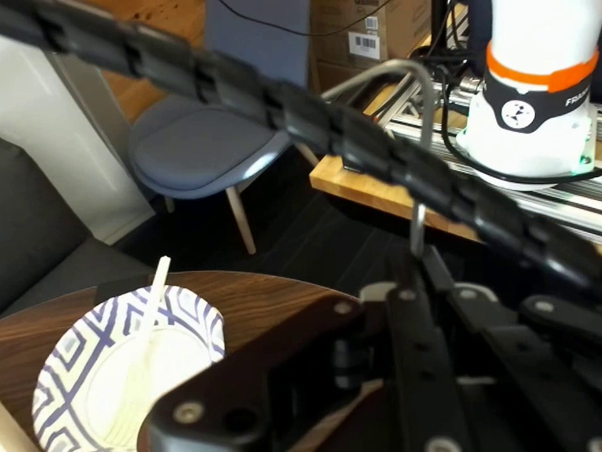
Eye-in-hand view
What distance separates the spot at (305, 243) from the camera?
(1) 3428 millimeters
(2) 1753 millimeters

2

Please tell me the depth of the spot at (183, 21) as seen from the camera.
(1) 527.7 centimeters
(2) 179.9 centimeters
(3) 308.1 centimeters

2

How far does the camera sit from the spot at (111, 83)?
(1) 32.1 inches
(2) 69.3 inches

2

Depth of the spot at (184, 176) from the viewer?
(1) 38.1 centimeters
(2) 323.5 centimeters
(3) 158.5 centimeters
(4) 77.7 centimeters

3

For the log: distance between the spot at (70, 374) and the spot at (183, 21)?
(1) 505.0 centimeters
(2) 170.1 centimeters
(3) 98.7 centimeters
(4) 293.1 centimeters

2

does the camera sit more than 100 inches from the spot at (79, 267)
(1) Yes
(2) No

2

